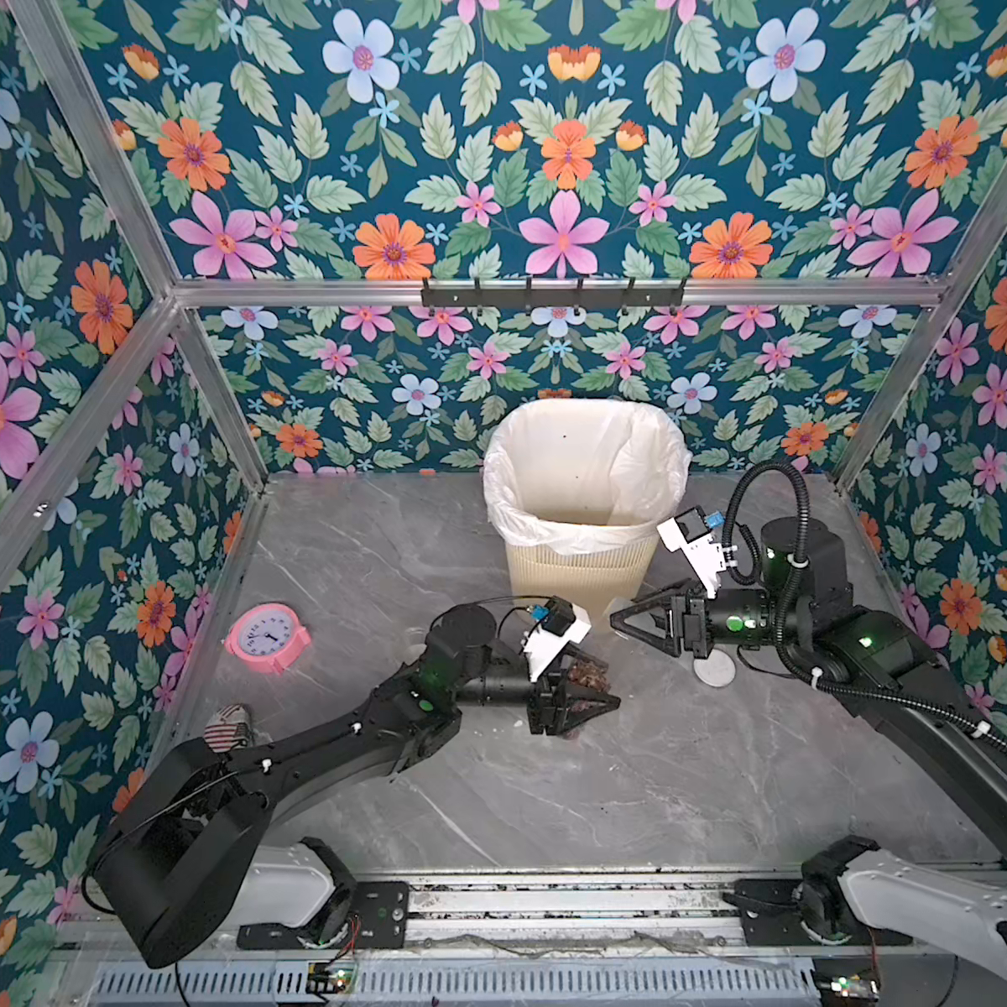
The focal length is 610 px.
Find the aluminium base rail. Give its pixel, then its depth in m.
(470, 939), 0.736 m
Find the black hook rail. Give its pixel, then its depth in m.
(476, 295), 0.935 m
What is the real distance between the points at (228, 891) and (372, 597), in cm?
62.7
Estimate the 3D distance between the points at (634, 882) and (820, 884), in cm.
22.6
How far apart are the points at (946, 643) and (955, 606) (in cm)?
6.6
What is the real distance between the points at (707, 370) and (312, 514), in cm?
77.8
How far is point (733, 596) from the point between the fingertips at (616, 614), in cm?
12.6
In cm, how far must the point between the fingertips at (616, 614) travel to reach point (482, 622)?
15.0
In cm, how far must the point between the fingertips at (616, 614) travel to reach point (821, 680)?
21.4
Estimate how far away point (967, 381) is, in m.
0.948
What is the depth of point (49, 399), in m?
0.734
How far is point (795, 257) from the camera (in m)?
0.922
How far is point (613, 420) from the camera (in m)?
0.914
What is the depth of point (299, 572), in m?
1.088
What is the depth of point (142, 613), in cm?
92.0
